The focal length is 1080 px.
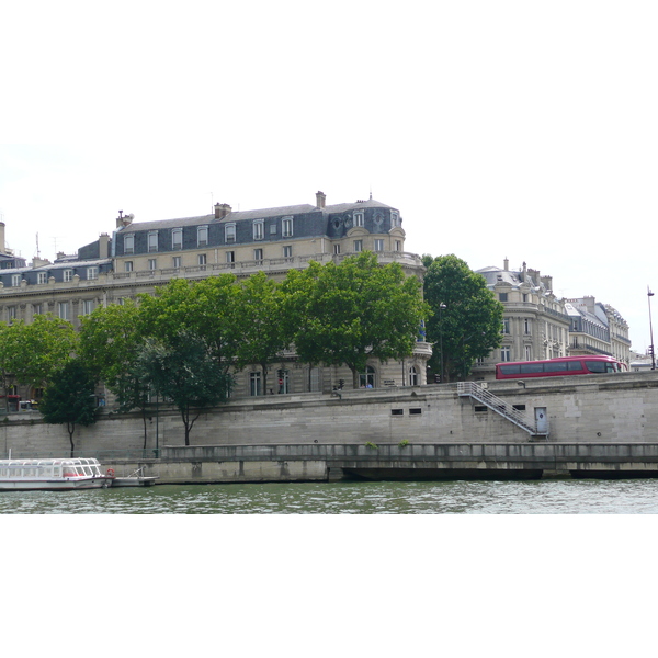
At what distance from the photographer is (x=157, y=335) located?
6412 cm

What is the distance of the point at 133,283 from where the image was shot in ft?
254

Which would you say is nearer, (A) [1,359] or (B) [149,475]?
(B) [149,475]

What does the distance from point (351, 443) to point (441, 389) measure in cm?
641

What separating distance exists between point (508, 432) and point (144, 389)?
2144 centimetres

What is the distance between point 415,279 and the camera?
63719mm

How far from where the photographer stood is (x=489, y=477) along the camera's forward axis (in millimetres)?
47531

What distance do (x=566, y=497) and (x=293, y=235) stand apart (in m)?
39.4

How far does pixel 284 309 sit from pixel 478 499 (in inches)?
1026

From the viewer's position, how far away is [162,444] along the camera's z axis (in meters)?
64.9

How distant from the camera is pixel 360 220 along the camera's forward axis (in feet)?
238

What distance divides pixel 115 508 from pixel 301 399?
2135cm

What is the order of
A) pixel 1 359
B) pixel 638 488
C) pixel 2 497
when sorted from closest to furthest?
pixel 638 488 → pixel 2 497 → pixel 1 359

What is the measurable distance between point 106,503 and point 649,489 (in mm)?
21010

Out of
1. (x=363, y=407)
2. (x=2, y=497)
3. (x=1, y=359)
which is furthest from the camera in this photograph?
(x=1, y=359)

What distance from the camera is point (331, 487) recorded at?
4709 centimetres

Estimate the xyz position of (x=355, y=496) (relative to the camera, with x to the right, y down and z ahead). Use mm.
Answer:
(1049, 6530, 42281)

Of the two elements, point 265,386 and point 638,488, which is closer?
point 638,488

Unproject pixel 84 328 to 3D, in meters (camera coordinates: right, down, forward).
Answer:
(-15.56, -0.03, 69.06)

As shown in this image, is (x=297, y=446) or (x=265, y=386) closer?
(x=297, y=446)

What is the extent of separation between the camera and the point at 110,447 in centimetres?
6631

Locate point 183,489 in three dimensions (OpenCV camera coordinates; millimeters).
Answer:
(-6705, 7414, 49969)

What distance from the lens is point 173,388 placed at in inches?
2414
